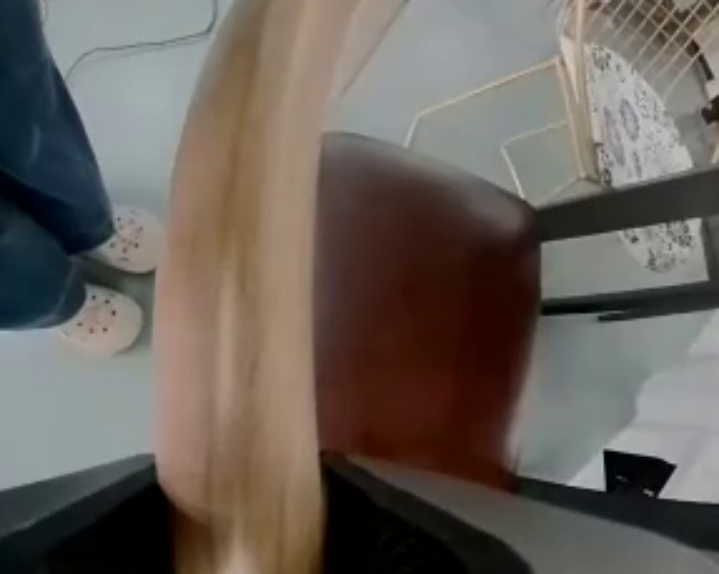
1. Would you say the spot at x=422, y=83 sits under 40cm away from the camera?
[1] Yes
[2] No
2
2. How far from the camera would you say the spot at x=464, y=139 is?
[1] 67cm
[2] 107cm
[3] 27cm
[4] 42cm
2
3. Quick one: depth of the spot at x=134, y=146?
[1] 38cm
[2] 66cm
2
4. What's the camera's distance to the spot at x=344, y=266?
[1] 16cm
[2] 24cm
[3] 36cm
3
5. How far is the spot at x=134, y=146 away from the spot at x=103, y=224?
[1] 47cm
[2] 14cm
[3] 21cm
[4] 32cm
3
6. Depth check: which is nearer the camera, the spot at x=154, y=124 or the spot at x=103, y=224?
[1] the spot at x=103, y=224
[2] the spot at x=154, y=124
1
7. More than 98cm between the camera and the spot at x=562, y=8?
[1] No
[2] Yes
2
